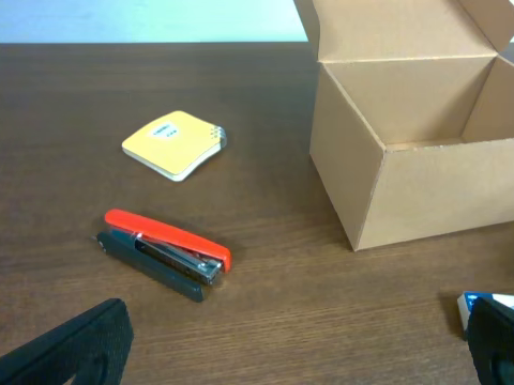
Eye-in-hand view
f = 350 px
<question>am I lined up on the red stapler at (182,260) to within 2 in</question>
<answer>no</answer>
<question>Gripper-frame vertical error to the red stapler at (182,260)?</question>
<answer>The gripper should go 7.9 cm down.</answer>
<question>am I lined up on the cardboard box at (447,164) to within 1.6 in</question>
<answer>no</answer>
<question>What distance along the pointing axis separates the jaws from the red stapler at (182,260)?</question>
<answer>Close to 12.9 cm.</answer>
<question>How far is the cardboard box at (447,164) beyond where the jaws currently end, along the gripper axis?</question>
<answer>Approx. 15.3 cm.</answer>
